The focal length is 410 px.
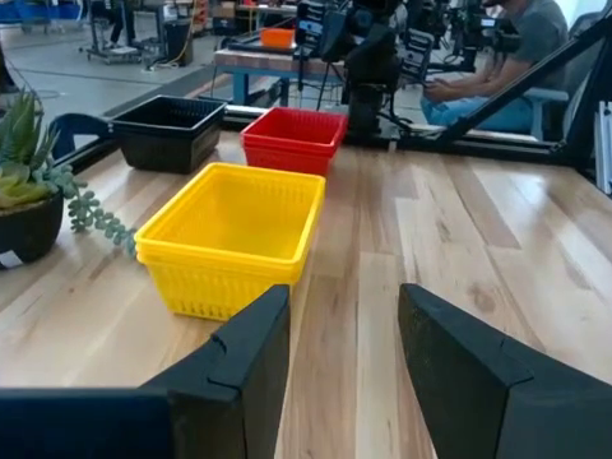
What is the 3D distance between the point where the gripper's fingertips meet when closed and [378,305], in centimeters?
24.2

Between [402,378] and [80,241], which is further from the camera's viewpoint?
[80,241]

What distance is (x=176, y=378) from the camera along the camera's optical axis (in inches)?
2.36

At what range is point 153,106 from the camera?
2.004ft

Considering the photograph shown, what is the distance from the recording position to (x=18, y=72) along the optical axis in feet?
12.320

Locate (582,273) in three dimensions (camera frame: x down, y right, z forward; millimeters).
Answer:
(44, 275, 403)

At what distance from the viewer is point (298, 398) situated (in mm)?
258

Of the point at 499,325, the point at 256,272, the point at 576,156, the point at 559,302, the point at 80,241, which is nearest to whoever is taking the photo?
the point at 256,272

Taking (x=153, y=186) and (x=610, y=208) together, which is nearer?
(x=153, y=186)

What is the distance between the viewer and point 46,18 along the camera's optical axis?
4542 mm

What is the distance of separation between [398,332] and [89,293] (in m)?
0.246

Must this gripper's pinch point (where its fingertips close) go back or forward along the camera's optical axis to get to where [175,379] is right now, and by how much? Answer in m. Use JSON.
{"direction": "back", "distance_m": 0.049}

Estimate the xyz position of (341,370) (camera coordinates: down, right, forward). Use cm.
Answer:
(9.6, 2.4, 28.0)

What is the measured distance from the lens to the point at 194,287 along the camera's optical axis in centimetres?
29.1

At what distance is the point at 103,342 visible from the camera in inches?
11.35

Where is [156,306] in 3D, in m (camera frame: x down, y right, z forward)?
(0.060, -0.117, 0.323)

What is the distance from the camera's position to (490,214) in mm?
507

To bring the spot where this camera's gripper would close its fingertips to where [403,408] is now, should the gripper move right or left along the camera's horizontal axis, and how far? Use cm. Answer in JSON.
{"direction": "right", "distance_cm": 4.9}

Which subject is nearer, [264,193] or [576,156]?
[264,193]

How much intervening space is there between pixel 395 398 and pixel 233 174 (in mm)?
247

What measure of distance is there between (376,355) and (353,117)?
0.482 m

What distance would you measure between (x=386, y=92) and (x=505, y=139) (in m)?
0.243

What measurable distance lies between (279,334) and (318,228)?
0.367 metres

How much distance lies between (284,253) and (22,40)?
6.323m

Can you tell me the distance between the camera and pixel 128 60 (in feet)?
14.446

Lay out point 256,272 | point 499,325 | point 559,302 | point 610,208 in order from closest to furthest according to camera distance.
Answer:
point 256,272, point 499,325, point 559,302, point 610,208

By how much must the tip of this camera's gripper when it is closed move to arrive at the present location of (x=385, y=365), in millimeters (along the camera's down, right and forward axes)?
(75, 44, 176)
